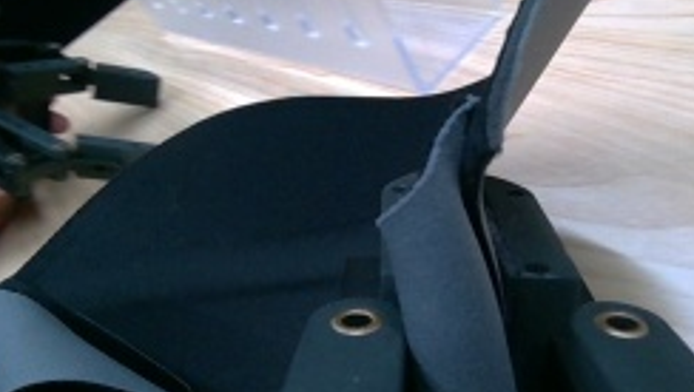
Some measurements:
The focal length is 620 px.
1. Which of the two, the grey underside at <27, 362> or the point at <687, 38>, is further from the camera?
That's the point at <687, 38>.
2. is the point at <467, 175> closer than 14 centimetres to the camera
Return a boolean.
True
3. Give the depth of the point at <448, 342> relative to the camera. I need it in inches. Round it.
Roughly 3 inches from the viewpoint.
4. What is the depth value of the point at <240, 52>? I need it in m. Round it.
The camera is 0.42 metres from the point at <240, 52>.
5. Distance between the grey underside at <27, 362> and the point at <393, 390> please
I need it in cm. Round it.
Roughly 13 centimetres in a straight line.
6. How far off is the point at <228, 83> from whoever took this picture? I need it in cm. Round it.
Its depth is about 40 centimetres.
